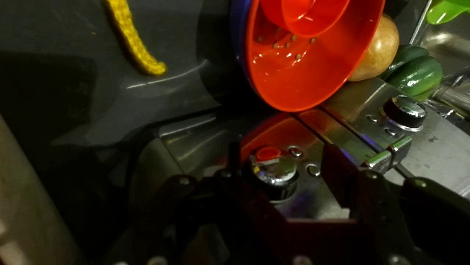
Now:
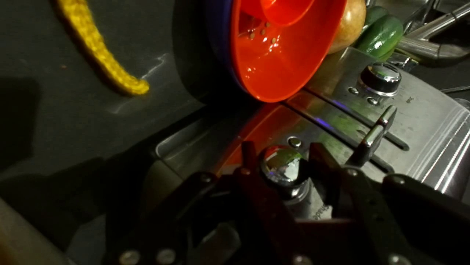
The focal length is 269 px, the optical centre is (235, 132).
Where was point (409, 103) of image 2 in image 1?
[432, 142]
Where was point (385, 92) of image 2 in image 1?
[407, 126]
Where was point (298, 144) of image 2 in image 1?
[298, 154]
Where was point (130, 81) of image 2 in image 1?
[149, 61]
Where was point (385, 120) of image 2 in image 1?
[396, 148]
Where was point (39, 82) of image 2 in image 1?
[69, 43]
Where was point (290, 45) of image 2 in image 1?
[315, 63]
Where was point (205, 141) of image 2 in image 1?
[207, 133]
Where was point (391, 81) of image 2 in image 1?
[414, 116]
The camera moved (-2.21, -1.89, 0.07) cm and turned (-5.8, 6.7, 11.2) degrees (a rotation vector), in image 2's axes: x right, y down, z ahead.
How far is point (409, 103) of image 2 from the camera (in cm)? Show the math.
Same point in image 1: (432, 142)
Lens distortion: small
Corrected for the turn = (432, 142) rotated by (5.8, -6.7, -11.2) degrees = (385, 82)
Parallax in x = 385 - 409 = -24 px
Pixels from centre = 385 - 235 = 150 px
Depth = (focal length * move right - pixels from centre * move ahead) / parallax = (269 * (-2.21) - 150 * 0.07) / (-24) = (-594.49 - 10.5) / (-24) = -604.99 / (-24) = 25.2 cm
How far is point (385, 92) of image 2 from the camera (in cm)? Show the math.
Same point in image 1: (407, 126)
Lens distortion: small
Corrected for the turn = (407, 126) rotated by (5.8, -6.7, -11.2) degrees = (361, 71)
Parallax in x = 361 - 385 = -24 px
Pixels from centre = 361 - 235 = 126 px
Depth = (focal length * move right - pixels from centre * move ahead) / parallax = (269 * (-2.21) - 126 * 0.07) / (-24) = (-594.49 - 8.82) / (-24) = -603.31 / (-24) = 25.1 cm
